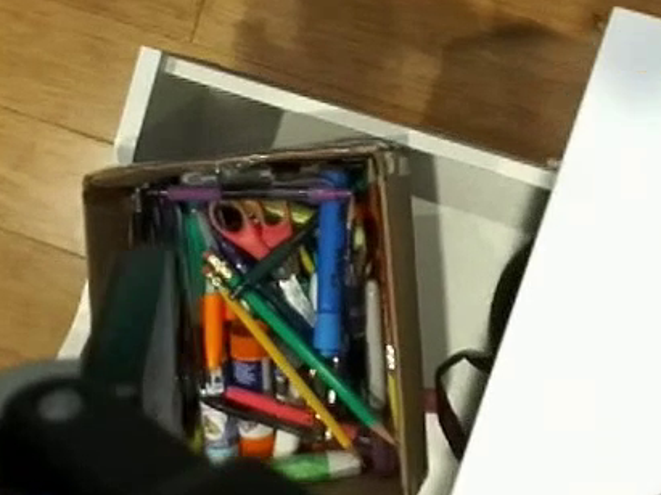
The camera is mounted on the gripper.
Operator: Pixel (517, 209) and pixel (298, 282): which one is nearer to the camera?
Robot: Pixel (298, 282)
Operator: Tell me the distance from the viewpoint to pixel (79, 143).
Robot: 133.5 centimetres
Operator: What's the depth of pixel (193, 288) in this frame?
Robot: 79.2 centimetres
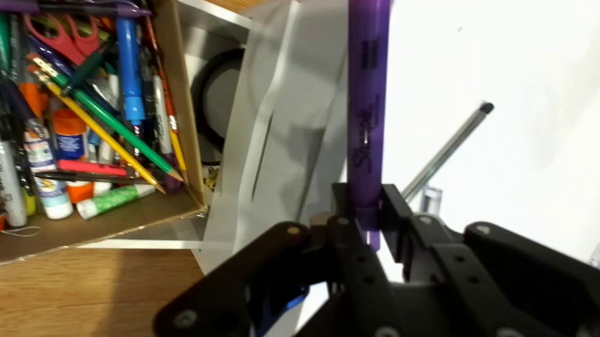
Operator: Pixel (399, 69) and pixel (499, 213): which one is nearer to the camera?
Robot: Pixel (399, 69)
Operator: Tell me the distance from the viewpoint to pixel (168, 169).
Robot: 37.1 centimetres
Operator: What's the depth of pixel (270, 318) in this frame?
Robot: 10.9 centimetres
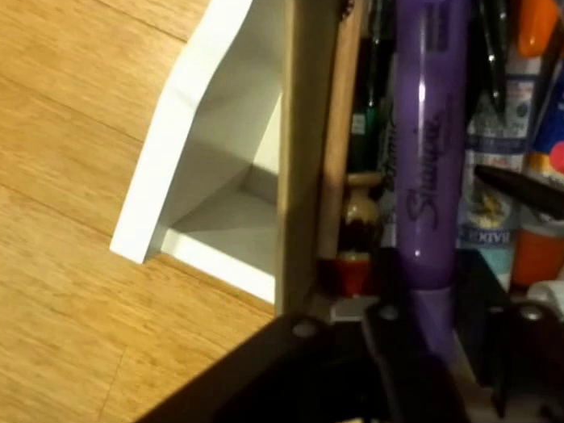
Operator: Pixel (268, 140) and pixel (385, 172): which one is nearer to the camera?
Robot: Pixel (385, 172)
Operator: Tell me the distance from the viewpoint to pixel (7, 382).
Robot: 88.5 centimetres
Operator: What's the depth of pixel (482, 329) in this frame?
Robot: 13.6 centimetres
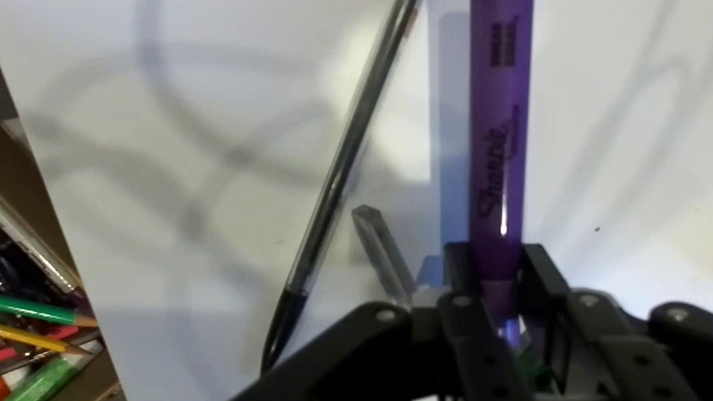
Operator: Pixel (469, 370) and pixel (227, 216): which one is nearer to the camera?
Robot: Pixel (469, 370)
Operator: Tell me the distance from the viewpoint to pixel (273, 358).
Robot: 17.2 centimetres
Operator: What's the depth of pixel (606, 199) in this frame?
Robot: 21.2 centimetres
